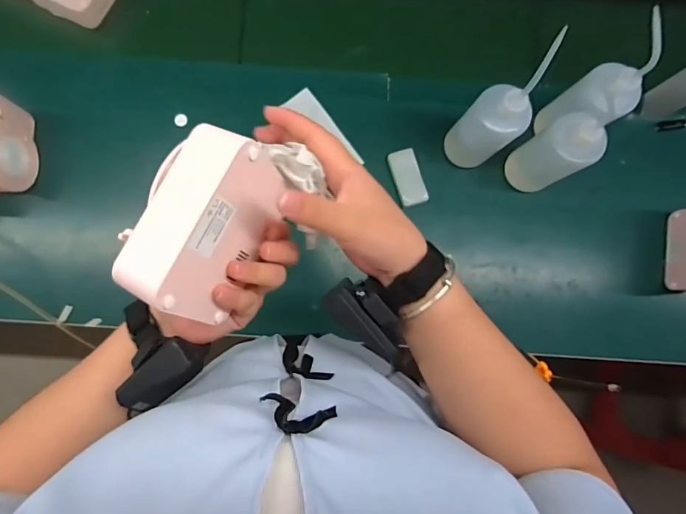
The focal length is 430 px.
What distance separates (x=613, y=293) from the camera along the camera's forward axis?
732 millimetres

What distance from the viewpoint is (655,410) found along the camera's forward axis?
1.23 m

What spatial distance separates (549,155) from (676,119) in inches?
12.18

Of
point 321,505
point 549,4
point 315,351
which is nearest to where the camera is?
point 321,505

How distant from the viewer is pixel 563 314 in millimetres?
709

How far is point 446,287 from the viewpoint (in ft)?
1.12

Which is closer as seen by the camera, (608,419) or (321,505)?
(321,505)

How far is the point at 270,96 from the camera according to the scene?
0.69m

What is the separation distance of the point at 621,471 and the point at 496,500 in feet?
4.53

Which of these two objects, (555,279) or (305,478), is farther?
(555,279)

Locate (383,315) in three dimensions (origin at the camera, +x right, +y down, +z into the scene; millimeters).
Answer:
(30, 46, 343)

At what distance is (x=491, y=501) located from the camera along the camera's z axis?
0.26 meters

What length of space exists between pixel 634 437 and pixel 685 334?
684 millimetres

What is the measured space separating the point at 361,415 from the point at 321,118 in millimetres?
527

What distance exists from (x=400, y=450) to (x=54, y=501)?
8.00 inches

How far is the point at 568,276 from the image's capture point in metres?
0.72

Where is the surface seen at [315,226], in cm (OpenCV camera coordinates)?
(-2.0, -2.1, 29.5)

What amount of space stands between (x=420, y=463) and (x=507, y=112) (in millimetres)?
459

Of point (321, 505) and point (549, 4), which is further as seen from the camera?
point (549, 4)

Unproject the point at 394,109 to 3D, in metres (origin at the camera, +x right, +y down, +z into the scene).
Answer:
(0.080, -0.242, 0.713)

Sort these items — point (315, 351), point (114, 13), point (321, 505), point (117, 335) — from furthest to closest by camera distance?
point (114, 13) → point (315, 351) → point (117, 335) → point (321, 505)

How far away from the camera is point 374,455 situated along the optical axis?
269 millimetres

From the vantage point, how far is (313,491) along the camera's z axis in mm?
236
